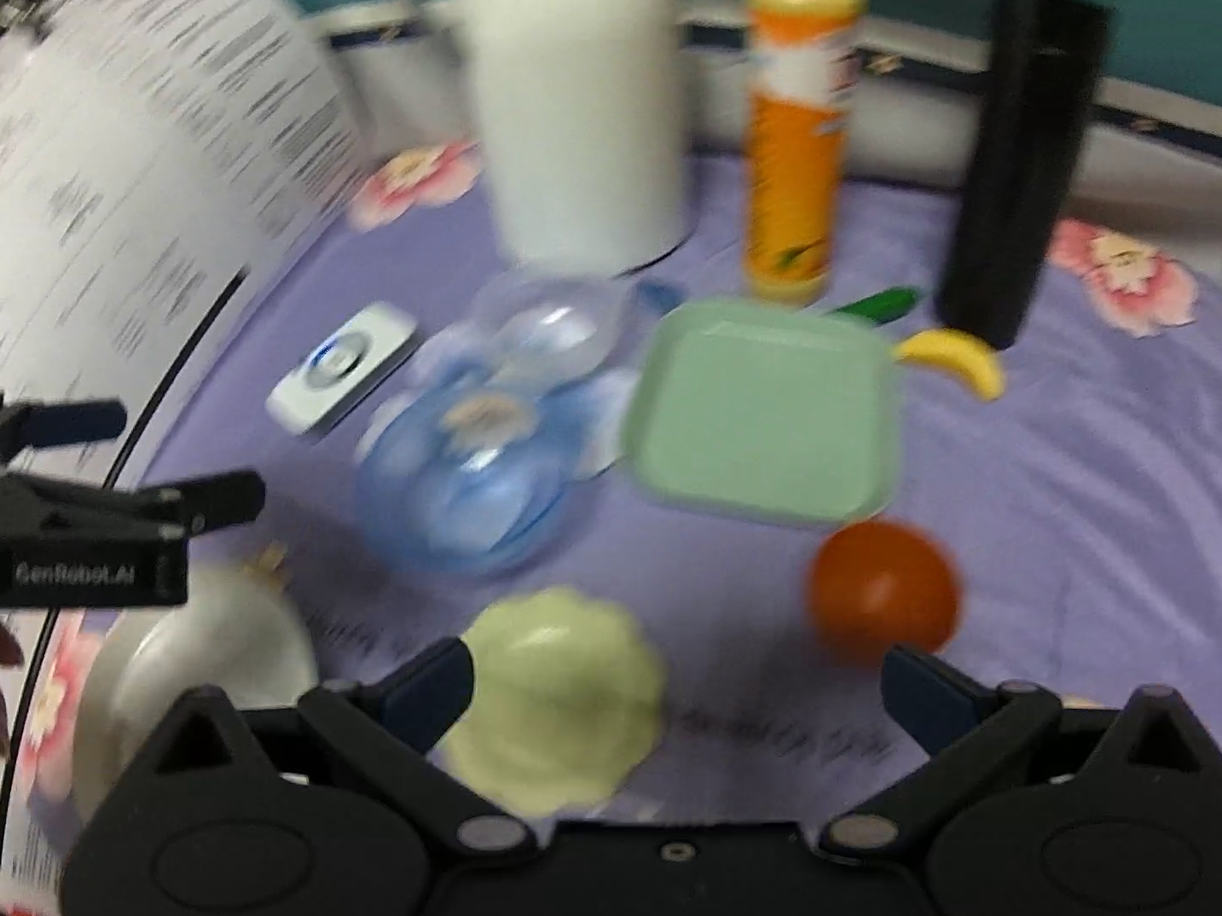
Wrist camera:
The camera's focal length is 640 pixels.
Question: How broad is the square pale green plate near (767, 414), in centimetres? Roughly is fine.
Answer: 15 cm

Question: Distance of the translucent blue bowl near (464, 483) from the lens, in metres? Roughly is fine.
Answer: 0.32 m

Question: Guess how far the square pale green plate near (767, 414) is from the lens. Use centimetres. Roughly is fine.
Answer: 34 cm

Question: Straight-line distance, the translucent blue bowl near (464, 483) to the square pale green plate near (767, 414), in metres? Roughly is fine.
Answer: 0.17 m

